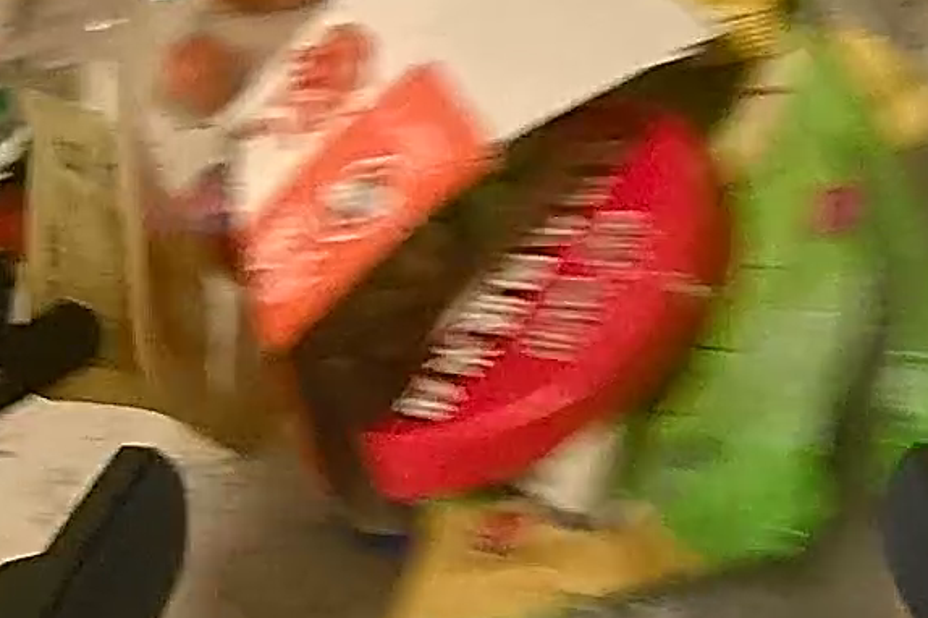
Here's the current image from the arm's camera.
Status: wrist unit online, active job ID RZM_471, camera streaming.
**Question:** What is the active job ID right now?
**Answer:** RZM_471

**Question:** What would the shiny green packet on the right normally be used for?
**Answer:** It is normally used to hold and protect a product inside.

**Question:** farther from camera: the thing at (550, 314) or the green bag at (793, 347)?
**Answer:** The thing at (550, 314).

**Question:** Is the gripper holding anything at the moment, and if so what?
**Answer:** Nothing that can be seen clearly

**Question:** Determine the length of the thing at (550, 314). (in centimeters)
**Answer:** 11.3 centimeters.

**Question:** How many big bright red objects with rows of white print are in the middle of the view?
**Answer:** Just one

